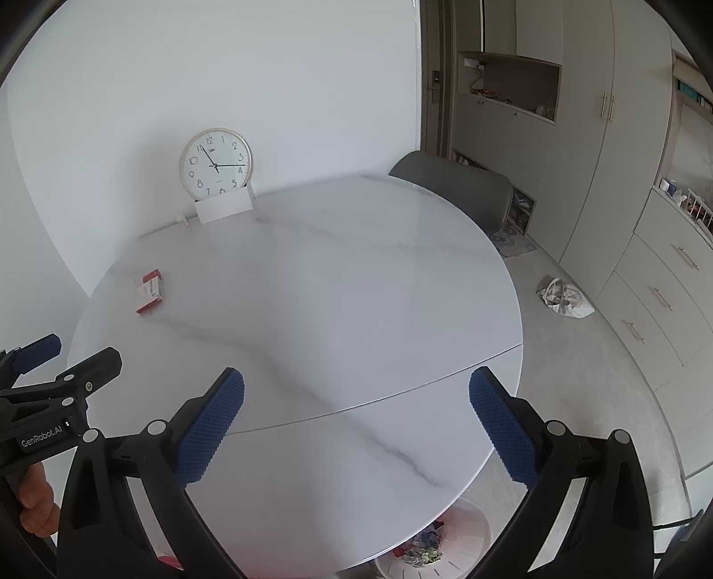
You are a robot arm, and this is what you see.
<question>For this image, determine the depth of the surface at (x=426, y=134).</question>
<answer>2.459 metres</answer>
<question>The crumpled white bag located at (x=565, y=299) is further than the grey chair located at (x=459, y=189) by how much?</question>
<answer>0.499 metres</answer>
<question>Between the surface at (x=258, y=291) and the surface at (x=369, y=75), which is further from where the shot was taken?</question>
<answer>the surface at (x=369, y=75)</answer>
